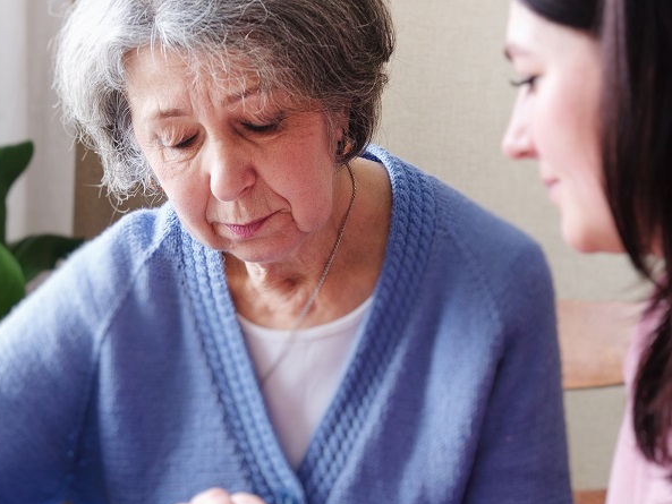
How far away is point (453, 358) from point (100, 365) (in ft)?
1.14

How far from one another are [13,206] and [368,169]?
138cm

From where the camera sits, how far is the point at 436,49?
2.00 m

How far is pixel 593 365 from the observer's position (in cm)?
184

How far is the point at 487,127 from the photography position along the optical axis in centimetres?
224

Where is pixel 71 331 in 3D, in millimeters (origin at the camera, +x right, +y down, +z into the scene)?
(-257, 78, 1359)

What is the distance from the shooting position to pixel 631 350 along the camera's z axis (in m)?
1.02

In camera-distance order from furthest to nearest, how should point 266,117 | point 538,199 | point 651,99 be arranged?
point 538,199 > point 266,117 > point 651,99

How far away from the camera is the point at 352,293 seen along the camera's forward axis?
4.53ft

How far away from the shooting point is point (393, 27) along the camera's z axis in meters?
1.34

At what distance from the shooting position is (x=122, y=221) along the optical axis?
143cm

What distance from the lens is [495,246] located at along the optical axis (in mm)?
1379

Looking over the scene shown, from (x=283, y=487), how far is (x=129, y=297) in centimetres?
25

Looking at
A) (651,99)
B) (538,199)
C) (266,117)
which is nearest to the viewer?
(651,99)

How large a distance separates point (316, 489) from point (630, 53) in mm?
670

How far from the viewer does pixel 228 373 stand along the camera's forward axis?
1.35 metres

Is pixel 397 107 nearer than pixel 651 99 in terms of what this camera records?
No

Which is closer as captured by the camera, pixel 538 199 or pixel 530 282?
pixel 530 282

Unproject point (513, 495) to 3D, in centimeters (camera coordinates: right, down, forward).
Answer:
(17, 23, 130)

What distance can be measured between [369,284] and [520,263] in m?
0.15

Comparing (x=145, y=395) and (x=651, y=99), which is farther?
(x=145, y=395)

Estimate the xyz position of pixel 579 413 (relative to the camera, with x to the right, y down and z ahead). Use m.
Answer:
(0.42, 0.28, 2.35)

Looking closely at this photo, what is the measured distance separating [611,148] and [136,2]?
571 millimetres
